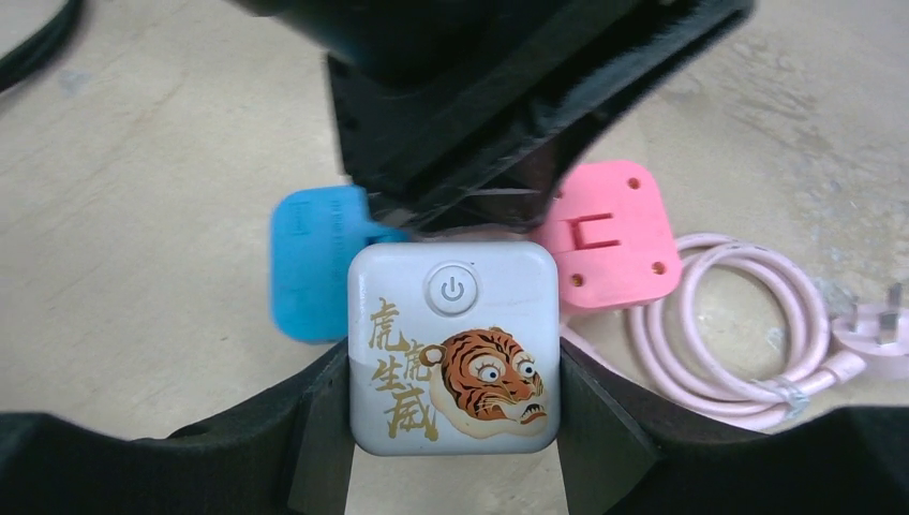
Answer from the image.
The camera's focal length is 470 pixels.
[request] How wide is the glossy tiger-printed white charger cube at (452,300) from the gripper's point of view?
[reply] 55 mm
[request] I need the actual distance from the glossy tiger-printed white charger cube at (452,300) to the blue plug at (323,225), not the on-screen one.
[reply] 88 mm
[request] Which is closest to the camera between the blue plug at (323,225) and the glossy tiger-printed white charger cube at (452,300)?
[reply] the glossy tiger-printed white charger cube
